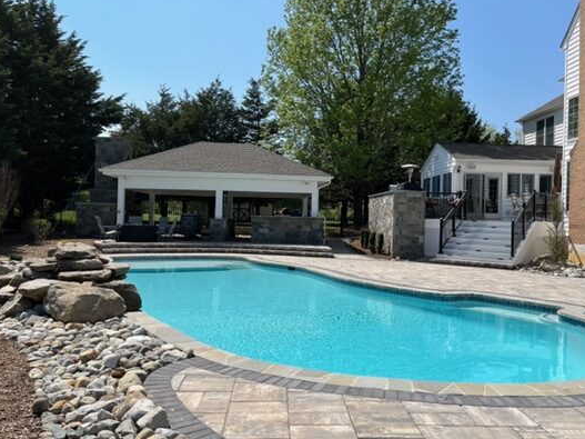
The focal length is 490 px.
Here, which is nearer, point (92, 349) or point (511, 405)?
point (511, 405)

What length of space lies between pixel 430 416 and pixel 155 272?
1123 cm

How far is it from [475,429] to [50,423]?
120 inches

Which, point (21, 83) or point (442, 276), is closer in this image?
point (442, 276)

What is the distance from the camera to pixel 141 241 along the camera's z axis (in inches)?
714

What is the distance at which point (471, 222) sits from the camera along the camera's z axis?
18.3 metres

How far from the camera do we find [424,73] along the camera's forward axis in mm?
25837

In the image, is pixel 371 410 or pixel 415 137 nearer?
pixel 371 410

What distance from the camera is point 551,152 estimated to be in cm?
2211

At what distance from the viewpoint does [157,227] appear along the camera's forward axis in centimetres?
1884

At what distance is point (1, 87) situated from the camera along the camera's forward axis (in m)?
20.5

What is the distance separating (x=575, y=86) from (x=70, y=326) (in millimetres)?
16808

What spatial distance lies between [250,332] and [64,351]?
2957 millimetres

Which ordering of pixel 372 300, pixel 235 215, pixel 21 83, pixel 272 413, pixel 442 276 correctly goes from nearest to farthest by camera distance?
pixel 272 413
pixel 372 300
pixel 442 276
pixel 21 83
pixel 235 215

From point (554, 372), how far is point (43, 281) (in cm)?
723

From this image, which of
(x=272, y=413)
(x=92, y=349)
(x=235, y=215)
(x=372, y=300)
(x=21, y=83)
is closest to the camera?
(x=272, y=413)

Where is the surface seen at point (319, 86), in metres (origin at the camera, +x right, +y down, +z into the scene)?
(1.44, -7.21, 26.34)

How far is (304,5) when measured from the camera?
85.4 feet

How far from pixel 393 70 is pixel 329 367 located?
72.0 ft

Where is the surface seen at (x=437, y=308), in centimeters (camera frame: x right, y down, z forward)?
(285, 174, 953)

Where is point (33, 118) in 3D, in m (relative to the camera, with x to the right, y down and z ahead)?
(-13.44, -5.25, 25.44)

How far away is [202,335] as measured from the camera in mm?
7389

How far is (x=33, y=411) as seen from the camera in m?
3.72
